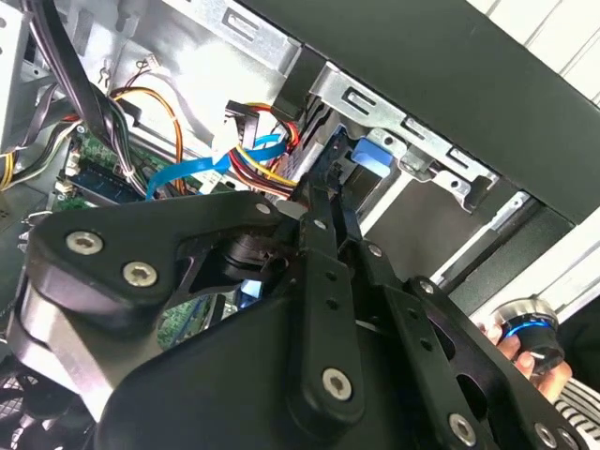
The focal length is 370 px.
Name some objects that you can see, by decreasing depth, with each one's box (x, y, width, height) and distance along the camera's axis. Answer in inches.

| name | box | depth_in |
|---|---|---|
| green circuit board | [158, 295, 53, 55] | 16.4 |
| green circuit board | [52, 195, 39, 17] | 13.2 |
| black cable bundle | [12, 123, 57, 59] | 12.2 |
| green circuit board | [80, 133, 122, 57] | 12.1 |
| black cable bundle | [20, 83, 38, 65] | 8.6 |
| black cable bundle | [22, 0, 124, 196] | 8.6 |
| blue flat cable | [146, 135, 140, 65] | 7.5 |
| blue plastic latch | [351, 138, 43, 40] | 5.9 |

